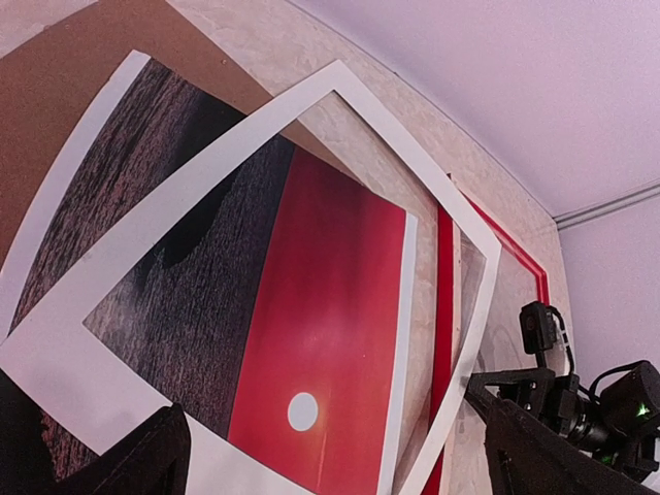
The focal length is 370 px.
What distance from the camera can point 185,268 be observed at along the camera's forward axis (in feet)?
0.669

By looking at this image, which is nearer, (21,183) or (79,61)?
(21,183)

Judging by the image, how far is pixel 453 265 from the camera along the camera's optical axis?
1.205 ft

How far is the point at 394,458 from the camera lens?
26.1 centimetres

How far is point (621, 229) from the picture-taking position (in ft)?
2.341

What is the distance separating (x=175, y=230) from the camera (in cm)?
20.7

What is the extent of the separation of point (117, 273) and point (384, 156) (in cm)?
28.4

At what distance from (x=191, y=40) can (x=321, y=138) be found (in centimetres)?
14.4

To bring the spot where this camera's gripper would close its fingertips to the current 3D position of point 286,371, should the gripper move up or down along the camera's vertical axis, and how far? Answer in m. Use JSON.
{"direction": "down", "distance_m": 0.029}

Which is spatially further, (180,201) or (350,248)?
(350,248)

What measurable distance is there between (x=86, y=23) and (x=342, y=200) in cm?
25.6

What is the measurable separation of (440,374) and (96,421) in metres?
0.289

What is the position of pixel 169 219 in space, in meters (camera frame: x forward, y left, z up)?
(0.206, 0.098, 0.018)

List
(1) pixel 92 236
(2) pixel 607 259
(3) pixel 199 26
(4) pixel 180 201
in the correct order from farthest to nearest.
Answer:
(2) pixel 607 259 → (3) pixel 199 26 → (4) pixel 180 201 → (1) pixel 92 236

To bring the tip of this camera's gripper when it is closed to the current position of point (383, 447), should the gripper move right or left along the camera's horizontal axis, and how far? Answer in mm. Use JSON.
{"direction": "right", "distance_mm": 40}

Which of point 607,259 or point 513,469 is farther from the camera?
point 607,259

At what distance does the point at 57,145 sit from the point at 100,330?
0.112m

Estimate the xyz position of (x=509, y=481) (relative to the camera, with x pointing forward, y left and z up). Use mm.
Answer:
(77, -49, -63)

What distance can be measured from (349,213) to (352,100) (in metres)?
0.142

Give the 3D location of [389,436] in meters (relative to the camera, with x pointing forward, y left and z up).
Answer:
(0.263, -0.047, -0.151)

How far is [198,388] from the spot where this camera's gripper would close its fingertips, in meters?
0.123

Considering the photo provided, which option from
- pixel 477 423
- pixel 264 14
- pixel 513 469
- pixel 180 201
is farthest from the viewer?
pixel 477 423

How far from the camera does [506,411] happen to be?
8.3cm

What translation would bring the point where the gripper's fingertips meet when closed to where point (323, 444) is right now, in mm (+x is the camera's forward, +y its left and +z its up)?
(131, 7, -84)

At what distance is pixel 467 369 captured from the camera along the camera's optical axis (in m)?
0.334

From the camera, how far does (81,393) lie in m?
0.145

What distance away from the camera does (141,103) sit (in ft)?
0.689
